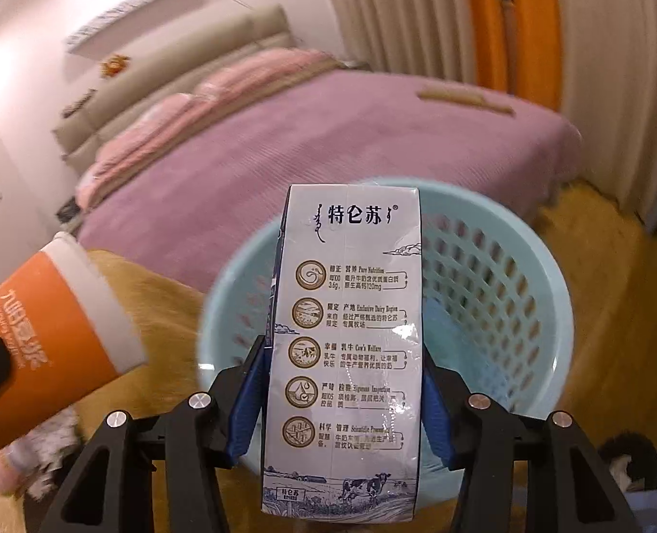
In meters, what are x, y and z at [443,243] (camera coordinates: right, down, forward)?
(0.116, -0.024, 0.285)

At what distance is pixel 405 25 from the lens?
1.418 meters

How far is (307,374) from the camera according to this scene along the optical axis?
0.321 feet

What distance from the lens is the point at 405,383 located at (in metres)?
0.093

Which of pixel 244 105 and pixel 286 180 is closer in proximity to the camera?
pixel 286 180

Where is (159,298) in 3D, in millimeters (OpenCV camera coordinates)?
(-173, 32, 267)

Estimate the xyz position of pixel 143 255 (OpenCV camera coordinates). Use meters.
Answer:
(-0.483, -0.030, 0.665)

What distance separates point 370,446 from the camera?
86mm

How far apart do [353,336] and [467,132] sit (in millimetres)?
737

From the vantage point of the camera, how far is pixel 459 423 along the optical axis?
0.068m

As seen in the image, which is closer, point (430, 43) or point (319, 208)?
point (319, 208)

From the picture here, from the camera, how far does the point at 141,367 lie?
0.590 feet

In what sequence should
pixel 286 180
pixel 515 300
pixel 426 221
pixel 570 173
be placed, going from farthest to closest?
pixel 570 173 → pixel 286 180 → pixel 426 221 → pixel 515 300

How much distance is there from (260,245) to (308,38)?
8.397 feet

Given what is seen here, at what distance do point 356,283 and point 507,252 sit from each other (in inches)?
6.71

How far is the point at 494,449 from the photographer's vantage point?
0.054m

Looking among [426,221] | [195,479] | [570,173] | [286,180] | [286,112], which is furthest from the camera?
[286,112]

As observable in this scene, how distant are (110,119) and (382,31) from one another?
1.993 meters

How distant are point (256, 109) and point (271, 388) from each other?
1.533m

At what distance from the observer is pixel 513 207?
0.649 metres

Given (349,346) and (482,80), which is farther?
(482,80)

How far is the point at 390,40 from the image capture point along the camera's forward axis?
63.58 inches

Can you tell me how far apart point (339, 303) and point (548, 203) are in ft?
3.583
